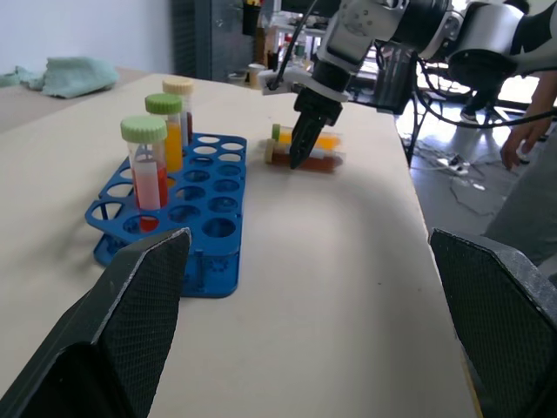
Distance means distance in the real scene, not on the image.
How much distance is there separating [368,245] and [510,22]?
275mm

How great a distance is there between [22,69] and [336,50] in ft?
2.31

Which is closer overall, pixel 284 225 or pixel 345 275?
pixel 345 275

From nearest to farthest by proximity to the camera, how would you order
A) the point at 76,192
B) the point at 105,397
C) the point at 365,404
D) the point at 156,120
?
the point at 105,397 → the point at 365,404 → the point at 156,120 → the point at 76,192

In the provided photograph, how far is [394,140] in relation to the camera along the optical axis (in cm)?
63.9

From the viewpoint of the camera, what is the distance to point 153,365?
0.07 m

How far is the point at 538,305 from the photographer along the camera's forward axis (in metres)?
0.06

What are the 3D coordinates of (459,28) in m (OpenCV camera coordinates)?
(0.194, -0.196, 0.363)

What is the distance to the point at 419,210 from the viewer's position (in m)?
0.42

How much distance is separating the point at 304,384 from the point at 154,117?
0.749 feet

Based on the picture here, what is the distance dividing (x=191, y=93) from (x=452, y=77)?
0.982ft

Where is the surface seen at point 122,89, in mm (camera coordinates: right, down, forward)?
(-344, -266, 741)

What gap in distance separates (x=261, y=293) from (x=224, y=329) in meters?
0.05

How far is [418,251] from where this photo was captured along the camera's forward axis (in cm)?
35.3

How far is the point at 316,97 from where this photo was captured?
41.6 centimetres

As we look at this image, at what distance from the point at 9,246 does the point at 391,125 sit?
2.200ft

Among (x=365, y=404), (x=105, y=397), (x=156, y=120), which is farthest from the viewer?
(x=156, y=120)

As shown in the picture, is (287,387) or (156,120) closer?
(287,387)

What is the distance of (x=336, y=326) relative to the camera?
26.2 centimetres

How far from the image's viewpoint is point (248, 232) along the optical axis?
1.154 ft

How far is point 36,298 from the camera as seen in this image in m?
0.26

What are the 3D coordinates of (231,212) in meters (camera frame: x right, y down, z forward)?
(-0.042, 0.002, 0.299)

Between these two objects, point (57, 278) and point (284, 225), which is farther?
point (284, 225)
